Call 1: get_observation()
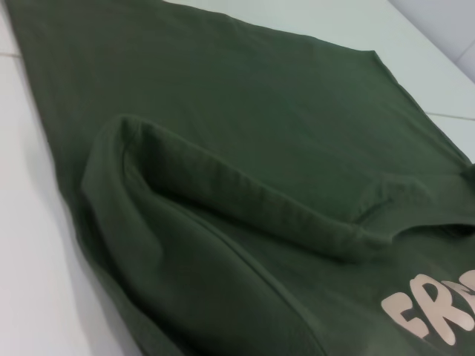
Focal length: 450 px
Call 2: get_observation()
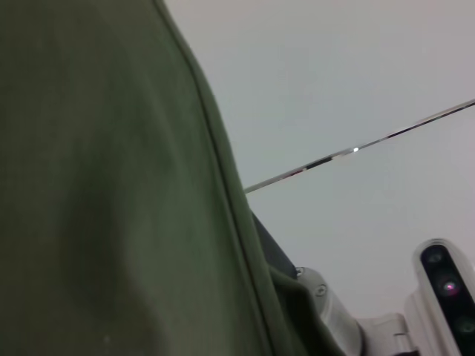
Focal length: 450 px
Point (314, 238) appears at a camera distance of 0.64 m.
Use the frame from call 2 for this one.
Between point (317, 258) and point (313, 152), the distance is 0.15 m.
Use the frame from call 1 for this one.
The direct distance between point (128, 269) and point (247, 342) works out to 0.07 m.
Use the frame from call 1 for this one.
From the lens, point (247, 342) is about 0.21 m away.
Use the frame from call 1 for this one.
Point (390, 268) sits 0.33 m from the camera.
